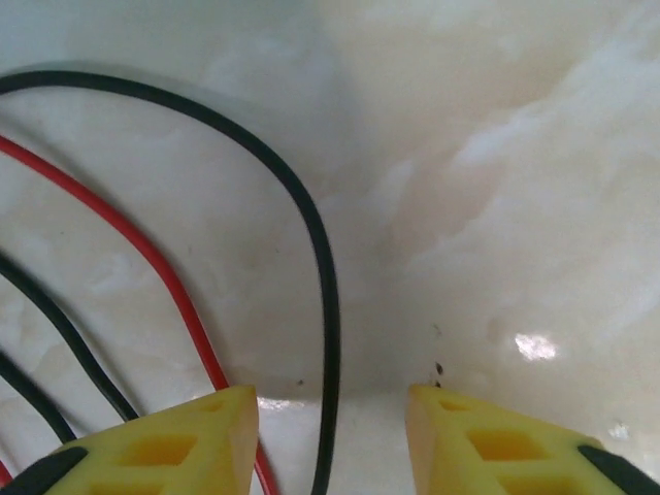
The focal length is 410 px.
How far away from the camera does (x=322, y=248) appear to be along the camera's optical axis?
0.288ft

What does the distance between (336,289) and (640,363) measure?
66 millimetres

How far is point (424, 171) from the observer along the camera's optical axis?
0.08 metres

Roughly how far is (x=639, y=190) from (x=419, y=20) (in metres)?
0.05

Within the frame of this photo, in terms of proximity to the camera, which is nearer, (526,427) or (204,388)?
(526,427)

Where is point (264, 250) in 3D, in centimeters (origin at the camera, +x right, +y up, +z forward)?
(-1.5, 0.0, 9.0)

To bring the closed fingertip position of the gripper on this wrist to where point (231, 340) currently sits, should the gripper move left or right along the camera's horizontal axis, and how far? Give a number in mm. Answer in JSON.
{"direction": "left", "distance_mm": 24}

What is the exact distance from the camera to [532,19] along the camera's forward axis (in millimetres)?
72

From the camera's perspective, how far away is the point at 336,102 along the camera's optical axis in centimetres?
8.0

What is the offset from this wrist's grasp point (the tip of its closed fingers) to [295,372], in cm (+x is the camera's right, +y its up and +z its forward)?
(-0.9, 0.7, 0.3)

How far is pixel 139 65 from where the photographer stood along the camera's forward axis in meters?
0.08

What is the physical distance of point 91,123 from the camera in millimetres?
88

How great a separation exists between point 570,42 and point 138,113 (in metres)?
0.09

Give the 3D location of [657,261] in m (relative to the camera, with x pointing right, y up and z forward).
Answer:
(0.065, -0.002, 0.079)

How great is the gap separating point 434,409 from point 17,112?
11.0cm

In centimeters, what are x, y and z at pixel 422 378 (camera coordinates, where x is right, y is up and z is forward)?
(2.1, -2.9, 9.2)

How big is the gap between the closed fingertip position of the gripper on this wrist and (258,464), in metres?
0.03

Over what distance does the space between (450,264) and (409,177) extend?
2.0cm

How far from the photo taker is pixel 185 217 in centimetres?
9.1

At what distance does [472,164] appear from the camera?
0.08 m

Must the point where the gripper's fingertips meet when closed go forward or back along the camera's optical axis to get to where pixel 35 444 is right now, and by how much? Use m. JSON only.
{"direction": "forward", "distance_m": 0.020}

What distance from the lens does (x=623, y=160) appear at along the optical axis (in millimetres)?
76

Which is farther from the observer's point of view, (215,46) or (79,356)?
(79,356)
